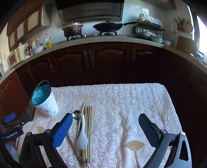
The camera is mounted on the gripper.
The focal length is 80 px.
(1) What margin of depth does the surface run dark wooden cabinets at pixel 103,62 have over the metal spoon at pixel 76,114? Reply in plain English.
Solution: My estimate is 40 centimeters.
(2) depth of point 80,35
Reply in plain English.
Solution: Depth: 74 centimeters.
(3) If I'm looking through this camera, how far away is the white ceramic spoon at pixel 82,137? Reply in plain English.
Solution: Somewhere near 22 centimeters.
